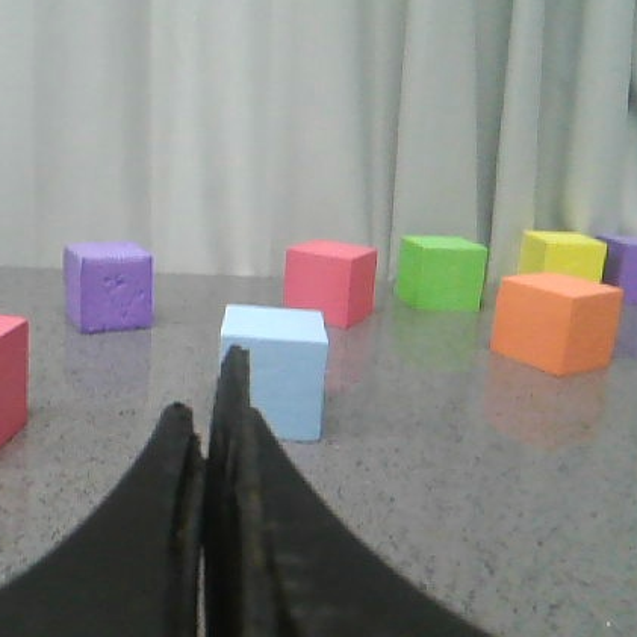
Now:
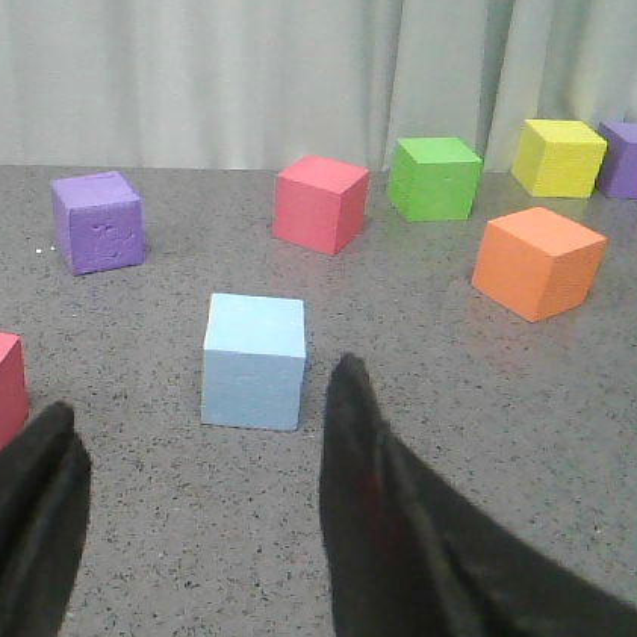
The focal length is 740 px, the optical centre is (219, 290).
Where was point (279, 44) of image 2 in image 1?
[285, 155]
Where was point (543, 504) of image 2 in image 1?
[603, 503]
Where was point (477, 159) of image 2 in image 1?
[482, 252]
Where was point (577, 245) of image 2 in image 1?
[595, 291]
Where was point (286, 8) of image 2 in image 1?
[292, 122]
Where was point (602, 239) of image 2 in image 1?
[620, 294]
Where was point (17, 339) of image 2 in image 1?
[24, 322]
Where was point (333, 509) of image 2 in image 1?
on the gripper
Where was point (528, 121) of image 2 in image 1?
[527, 232]
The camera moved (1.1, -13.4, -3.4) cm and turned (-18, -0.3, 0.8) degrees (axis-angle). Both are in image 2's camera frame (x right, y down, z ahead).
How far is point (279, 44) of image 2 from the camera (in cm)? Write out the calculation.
Match in image 1: (285, 155)
Lens distortion: small
Corrected for the turn = (285, 155) rotated by (18, 0.3, -0.8) degrees = (293, -110)
Disparity in y = -110 − 44 = -154 px
Pixels from centre = -110 − 290 = -400 px
Depth = (focal length × move down − pixels from centre × move ahead) / disparity = (740 × (-13.4) − (-400) × (-3.4)) / (-154) = (-9916 − 1360) / (-154) = -11276 / (-154) = 73.2 cm
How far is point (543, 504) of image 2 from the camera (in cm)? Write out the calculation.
Match in image 1: (603, 503)
Lens distortion: small
Corrected for the turn = (603, 503) rotated by (18, 0.3, -0.8) degrees = (595, 260)
Disparity in y = 260 − 504 = -244 px
Pixels from centre = 260 − 290 = -30 px
Depth = (focal length × move down − pixels from centre × move ahead) / disparity = (740 × (-13.4) − (-30) × (-3.4)) / (-244) = (-9916 − 102) / (-244) = -10018 / (-244) = 41.1 cm
